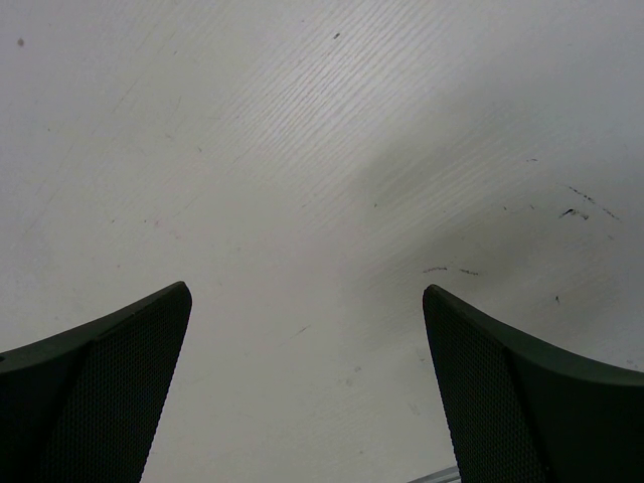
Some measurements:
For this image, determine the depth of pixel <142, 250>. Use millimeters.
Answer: Around 339 millimeters.
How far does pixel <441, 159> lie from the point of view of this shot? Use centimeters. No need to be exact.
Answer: Around 24 centimeters.
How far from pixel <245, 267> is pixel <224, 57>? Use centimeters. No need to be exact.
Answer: Around 15 centimeters.
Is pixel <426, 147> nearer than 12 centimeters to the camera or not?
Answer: No.
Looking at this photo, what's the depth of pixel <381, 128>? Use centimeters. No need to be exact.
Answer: Around 25 centimeters.
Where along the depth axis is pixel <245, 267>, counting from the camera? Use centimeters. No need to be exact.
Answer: Around 31 centimeters.
